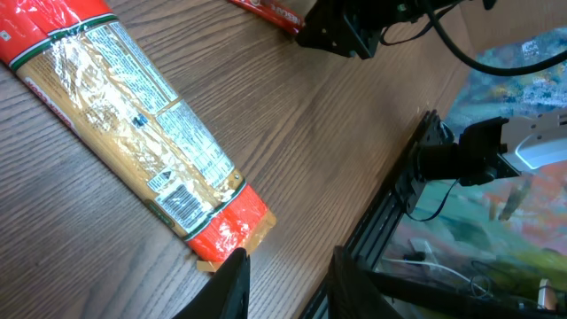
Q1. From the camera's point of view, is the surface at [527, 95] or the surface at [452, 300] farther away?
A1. surface at [527, 95]

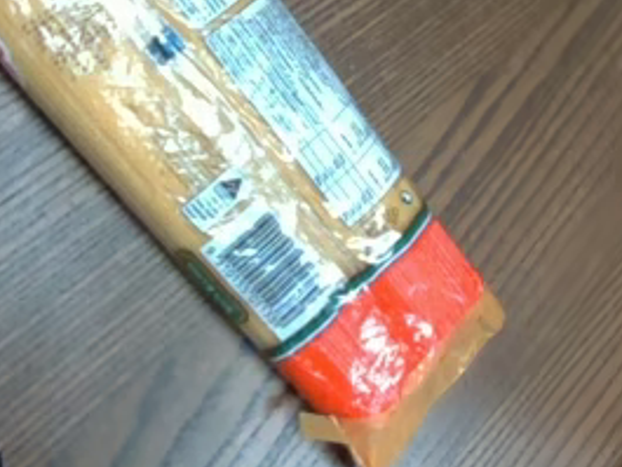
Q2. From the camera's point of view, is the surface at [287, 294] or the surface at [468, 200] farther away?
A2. surface at [468, 200]

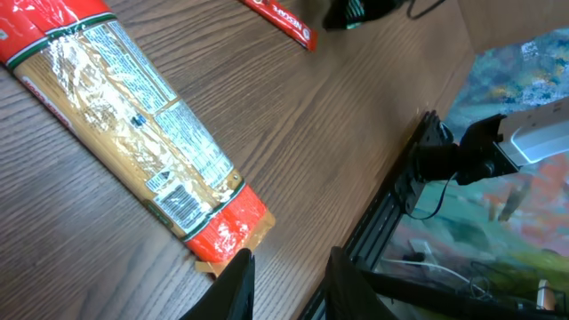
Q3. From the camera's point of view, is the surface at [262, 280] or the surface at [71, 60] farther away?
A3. surface at [262, 280]

